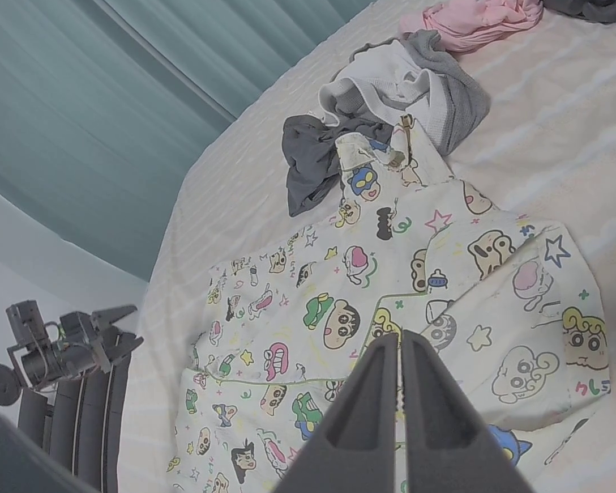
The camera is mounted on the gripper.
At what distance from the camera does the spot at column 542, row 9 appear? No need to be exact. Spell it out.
Twenty-six centimetres
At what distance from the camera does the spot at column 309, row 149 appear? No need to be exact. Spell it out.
Forty-four centimetres
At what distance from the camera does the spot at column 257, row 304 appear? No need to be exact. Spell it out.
Forty-eight centimetres
